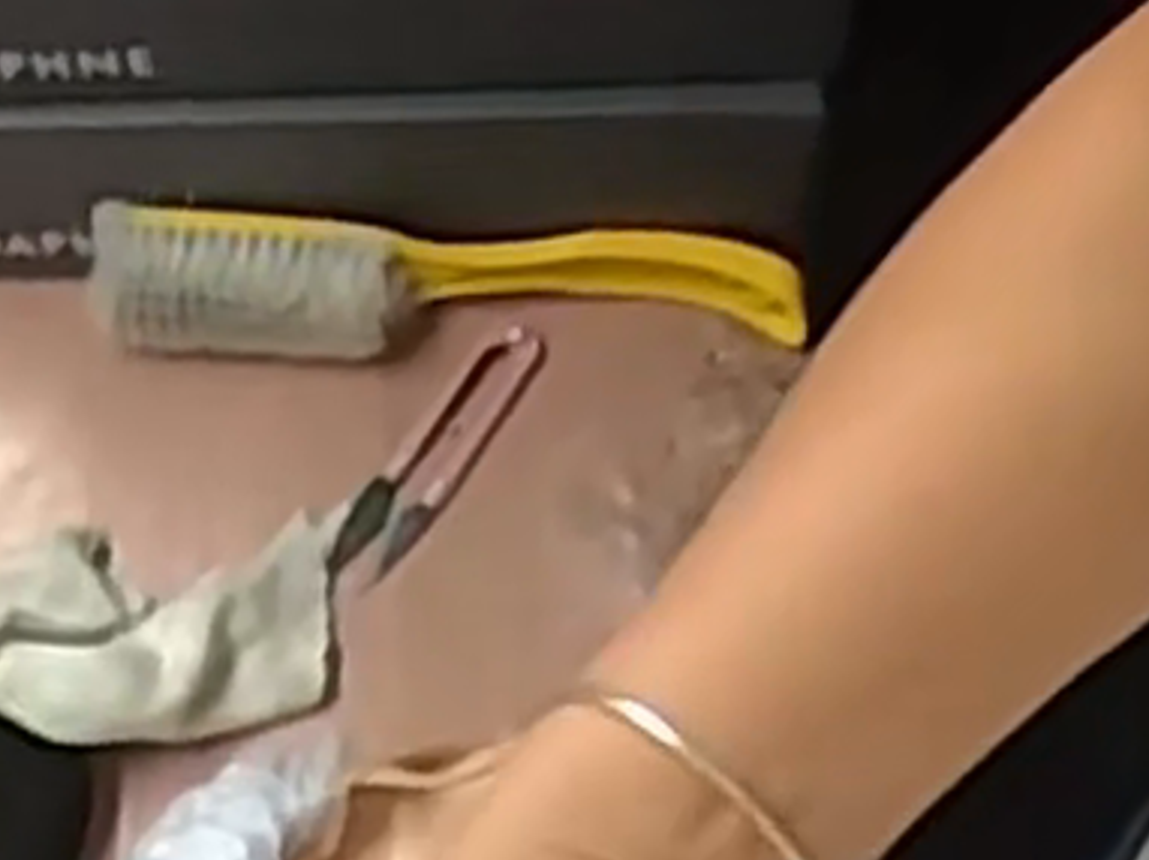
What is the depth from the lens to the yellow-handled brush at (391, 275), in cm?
75.4
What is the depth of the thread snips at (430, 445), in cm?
74.8
